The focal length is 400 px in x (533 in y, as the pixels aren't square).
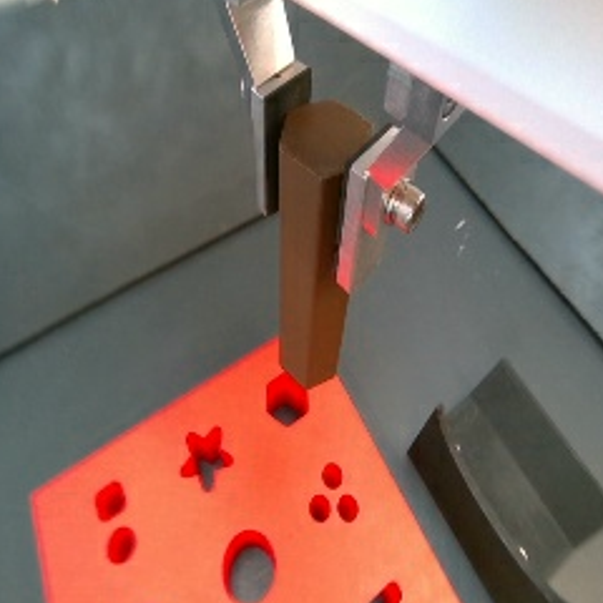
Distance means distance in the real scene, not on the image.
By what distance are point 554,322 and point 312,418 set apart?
0.942 ft

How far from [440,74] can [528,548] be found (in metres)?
0.337

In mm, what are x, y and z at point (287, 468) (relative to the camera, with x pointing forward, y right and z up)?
(287, -10, -92)

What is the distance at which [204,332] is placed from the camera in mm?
388

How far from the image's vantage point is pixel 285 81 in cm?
13.5

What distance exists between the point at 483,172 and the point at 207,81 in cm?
33.5

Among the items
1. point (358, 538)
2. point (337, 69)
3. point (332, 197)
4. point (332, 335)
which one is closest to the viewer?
point (332, 197)

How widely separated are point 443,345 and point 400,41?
35.3 cm

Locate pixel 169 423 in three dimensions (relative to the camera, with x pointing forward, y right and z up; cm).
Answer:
(29.5, -10.0, -7.0)

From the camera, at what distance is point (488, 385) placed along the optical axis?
1.180 ft

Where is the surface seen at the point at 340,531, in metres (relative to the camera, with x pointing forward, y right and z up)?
(0.270, 0.027, -0.119)

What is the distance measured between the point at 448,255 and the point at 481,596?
0.260 m

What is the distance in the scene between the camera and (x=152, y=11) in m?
0.376

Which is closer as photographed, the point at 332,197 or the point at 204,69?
the point at 332,197

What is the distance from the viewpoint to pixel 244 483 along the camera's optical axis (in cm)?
28.0

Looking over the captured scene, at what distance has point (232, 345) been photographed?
0.384 m

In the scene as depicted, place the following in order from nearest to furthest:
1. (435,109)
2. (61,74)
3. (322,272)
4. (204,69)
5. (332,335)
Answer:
1. (435,109)
2. (322,272)
3. (332,335)
4. (61,74)
5. (204,69)

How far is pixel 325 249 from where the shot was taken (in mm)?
143

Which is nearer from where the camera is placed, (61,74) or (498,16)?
(498,16)

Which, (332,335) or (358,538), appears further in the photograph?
(358,538)

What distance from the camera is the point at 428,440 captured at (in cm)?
31.1

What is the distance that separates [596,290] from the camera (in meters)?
0.410

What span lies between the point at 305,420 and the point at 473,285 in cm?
24.2
